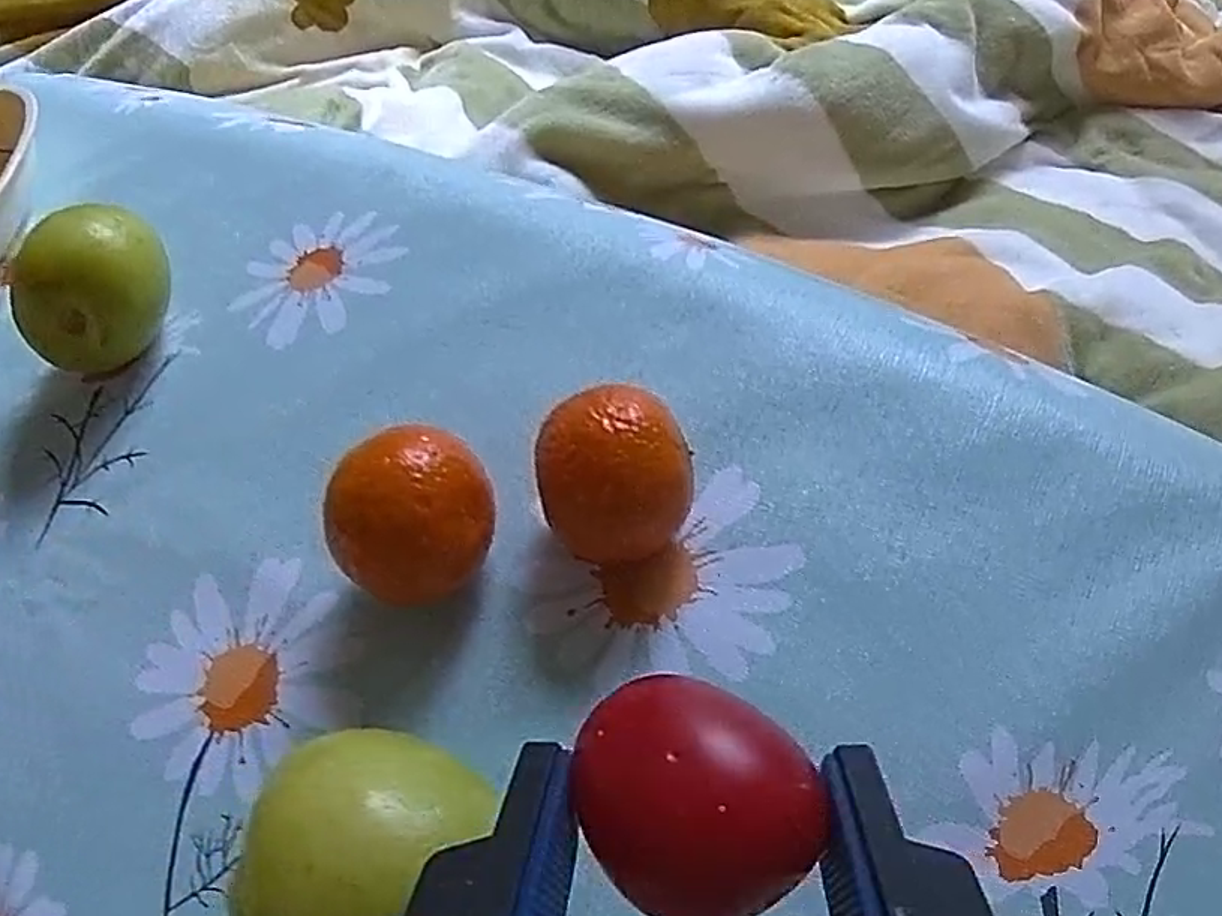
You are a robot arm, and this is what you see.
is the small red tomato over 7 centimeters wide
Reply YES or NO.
NO
